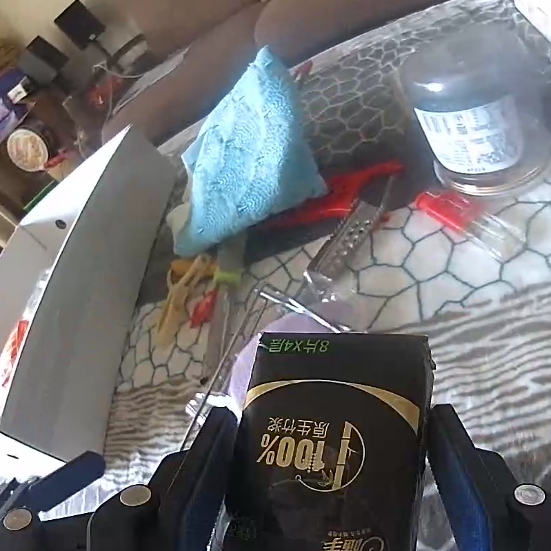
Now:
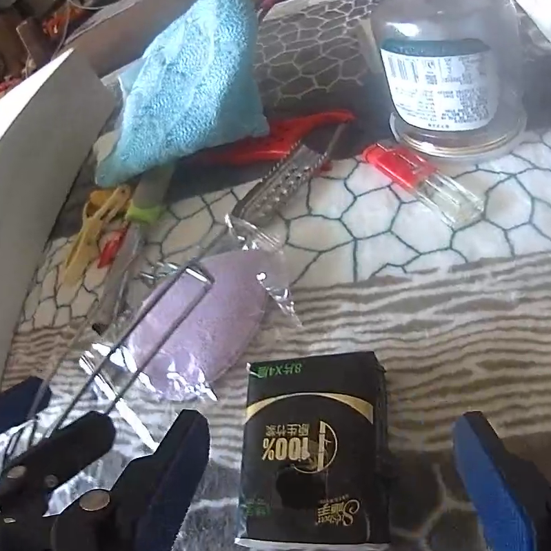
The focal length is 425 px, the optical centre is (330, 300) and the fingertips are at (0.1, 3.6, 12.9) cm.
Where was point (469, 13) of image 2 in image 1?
[485, 61]
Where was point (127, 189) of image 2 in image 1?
[208, 257]
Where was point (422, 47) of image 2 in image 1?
[450, 103]
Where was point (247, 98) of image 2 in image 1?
[302, 164]
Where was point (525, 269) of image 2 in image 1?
out of view
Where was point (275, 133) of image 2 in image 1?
[333, 190]
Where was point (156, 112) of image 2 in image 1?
[223, 186]
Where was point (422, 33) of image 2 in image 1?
[448, 88]
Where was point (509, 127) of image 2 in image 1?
[540, 158]
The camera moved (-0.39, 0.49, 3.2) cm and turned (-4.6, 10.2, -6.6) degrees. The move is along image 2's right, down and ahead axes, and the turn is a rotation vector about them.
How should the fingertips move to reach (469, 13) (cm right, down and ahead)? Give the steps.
Match in image 1: (485, 61)
Lens distortion: too large to triangulate
Depth ≈ 17.0 cm
Right of the camera ≈ 7.0 cm
Down from the camera ≈ -14.5 cm
Offset = (right, down, depth) - fingertips = (7.0, -14.5, 17.0) - (0.1, 3.6, 12.9) = (6.9, -18.1, 4.1) cm
Would the fingertips close on that exact spot? no
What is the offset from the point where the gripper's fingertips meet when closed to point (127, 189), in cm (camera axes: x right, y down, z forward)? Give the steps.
Match in image 1: (208, 257)
Lens distortion: too large to triangulate
Depth ≈ 28.7 cm
Right of the camera ≈ -15.3 cm
Down from the camera ≈ -8.3 cm
Offset = (right, down, depth) - fingertips = (-15.3, -8.3, 28.7) - (0.1, 3.6, 12.9) = (-15.4, -11.9, 15.8) cm
Would the fingertips close on that exact spot? no
